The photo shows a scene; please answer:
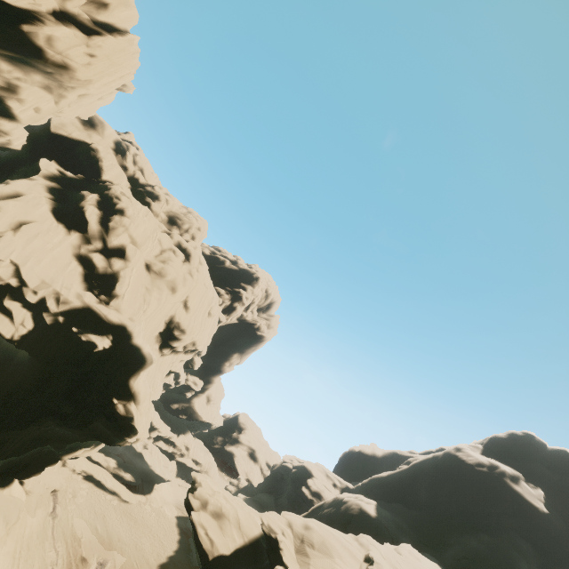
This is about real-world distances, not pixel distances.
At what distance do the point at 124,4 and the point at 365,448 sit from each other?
89893 millimetres

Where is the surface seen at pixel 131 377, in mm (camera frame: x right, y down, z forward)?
(-11447, 6934, 21234)

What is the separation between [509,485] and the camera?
42312 mm

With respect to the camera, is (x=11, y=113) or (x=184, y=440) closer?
(x=11, y=113)

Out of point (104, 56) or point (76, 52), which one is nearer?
point (76, 52)

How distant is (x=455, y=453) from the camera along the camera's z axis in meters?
49.4

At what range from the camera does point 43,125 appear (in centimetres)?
3697

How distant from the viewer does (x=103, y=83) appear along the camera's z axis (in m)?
26.4

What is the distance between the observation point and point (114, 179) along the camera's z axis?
38.3 m

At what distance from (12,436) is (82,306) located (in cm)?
982

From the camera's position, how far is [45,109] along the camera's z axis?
28188 millimetres

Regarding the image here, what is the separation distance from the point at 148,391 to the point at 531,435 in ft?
232

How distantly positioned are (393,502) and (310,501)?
43.8 ft

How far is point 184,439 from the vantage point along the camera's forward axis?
65.2 metres

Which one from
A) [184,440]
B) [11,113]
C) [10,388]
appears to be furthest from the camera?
[184,440]

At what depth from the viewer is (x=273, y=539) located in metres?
19.9

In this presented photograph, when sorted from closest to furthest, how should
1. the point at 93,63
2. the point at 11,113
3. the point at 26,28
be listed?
the point at 26,28 < the point at 93,63 < the point at 11,113

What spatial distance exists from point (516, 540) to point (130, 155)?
77.5 meters

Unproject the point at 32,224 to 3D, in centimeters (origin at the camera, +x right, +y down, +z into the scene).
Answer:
(-2024, -482, 2284)

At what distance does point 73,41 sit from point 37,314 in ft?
71.2

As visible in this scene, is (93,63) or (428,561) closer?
(93,63)

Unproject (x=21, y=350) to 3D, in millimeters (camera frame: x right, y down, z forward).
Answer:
(-18714, 4718, 20266)

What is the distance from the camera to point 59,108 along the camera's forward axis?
95.8ft
